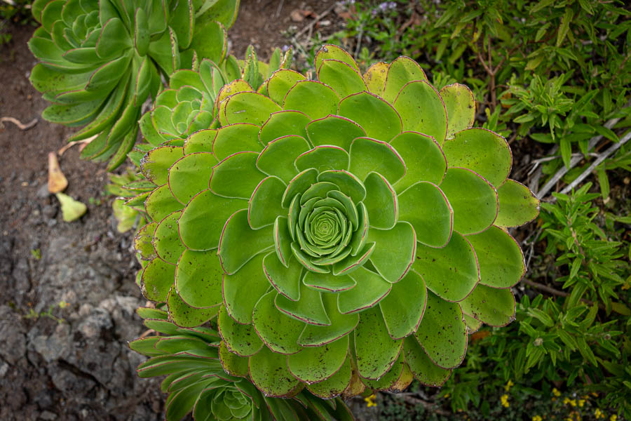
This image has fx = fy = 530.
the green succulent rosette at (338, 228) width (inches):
13
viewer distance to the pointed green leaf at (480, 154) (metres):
0.42
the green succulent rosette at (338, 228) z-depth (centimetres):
42
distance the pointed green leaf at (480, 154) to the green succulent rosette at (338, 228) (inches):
5
